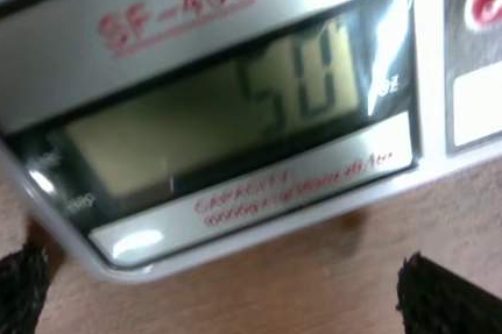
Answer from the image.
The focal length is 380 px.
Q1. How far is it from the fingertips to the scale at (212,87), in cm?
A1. 5.4

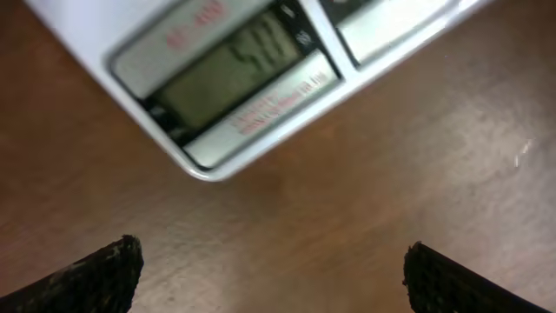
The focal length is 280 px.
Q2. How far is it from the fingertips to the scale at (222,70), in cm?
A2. 6.9

